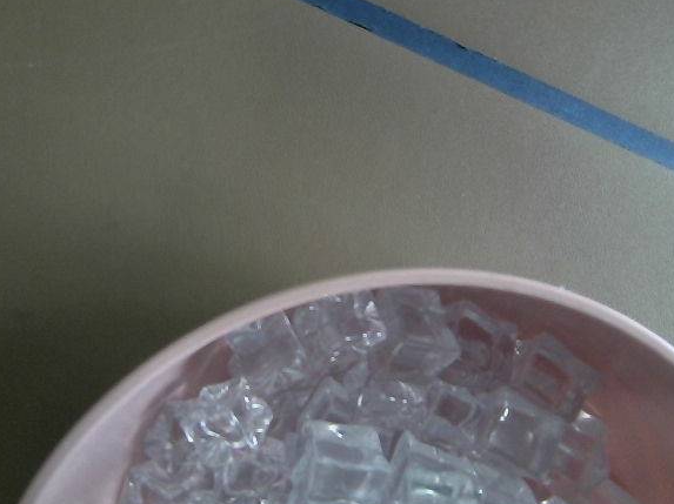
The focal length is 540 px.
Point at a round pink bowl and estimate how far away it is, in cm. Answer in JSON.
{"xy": [661, 409], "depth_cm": 15.3}
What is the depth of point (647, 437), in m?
0.168
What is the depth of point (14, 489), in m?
0.213
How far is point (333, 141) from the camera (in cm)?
21.1
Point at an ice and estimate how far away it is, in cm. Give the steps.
Position in the image: (552, 377)
Endpoints: (518, 351), (584, 398)
Size in pixels = √((584 - 518)² + (398 - 351)²) = 81 px
Physical size ≈ 2.7 cm
Depth = focal length × physical size / size in pixels = 540 × 2.7 / 81 = 18.0 cm
